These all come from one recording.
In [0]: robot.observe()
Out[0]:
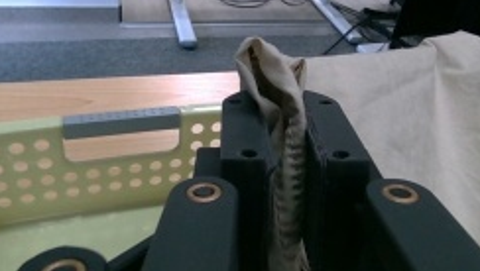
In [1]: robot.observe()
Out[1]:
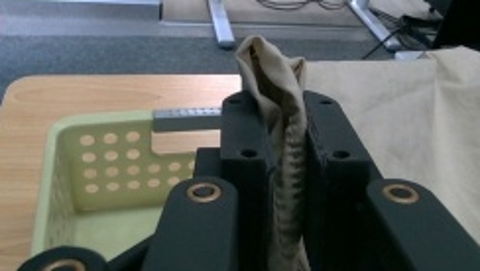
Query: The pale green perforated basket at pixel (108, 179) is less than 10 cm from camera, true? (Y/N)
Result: N
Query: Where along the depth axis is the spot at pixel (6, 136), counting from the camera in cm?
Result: Its depth is about 36.3 cm.
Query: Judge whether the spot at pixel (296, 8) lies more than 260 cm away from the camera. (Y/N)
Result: N
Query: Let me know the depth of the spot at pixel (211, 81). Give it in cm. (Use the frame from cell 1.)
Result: Roughly 46.8 cm.
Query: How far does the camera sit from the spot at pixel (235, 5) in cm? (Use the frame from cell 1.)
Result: I'd say 200.9 cm.
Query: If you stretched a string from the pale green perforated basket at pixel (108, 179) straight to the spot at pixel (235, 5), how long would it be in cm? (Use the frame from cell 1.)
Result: Around 182.6 cm.
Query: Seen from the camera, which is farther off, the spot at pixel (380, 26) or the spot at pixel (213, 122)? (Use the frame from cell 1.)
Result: The spot at pixel (380, 26), it's more distant.
